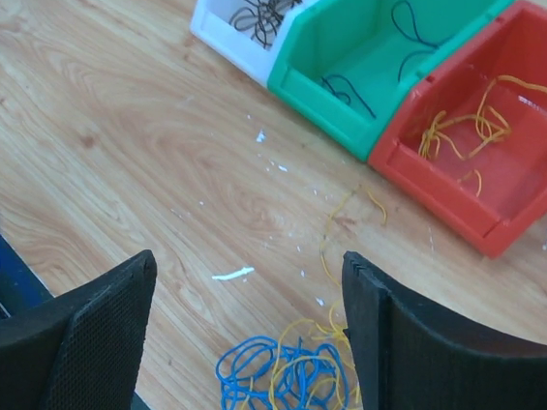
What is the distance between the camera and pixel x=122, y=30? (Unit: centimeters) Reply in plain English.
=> Relative to the camera, pixel x=122, y=30 sits at a depth of 49.0 cm.
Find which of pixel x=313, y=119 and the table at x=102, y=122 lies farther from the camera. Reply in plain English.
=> Of the pair pixel x=313, y=119 and the table at x=102, y=122, the one farther out is the table at x=102, y=122.
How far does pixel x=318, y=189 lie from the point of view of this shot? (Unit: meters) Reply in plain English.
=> The z-distance from the camera to pixel x=318, y=189 is 0.364 m.
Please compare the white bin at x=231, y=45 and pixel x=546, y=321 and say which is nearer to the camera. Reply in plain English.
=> Of the white bin at x=231, y=45 and pixel x=546, y=321, nearest the camera position is pixel x=546, y=321.
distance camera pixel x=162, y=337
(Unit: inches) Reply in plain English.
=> Relative to the camera, pixel x=162, y=337 sits at a depth of 12.3 in.
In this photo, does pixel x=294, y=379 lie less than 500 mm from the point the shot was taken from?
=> yes
